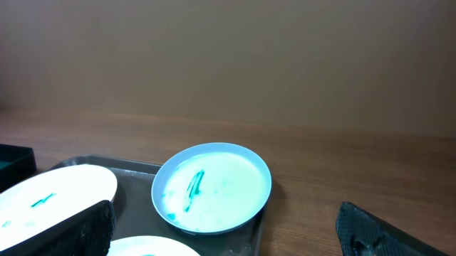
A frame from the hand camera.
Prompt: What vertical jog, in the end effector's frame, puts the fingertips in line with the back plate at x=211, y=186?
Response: The gripper should go 0.168 metres down.

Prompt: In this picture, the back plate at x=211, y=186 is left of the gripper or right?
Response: From what I can see, left.

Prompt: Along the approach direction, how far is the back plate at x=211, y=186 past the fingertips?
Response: Approximately 0.224 metres.

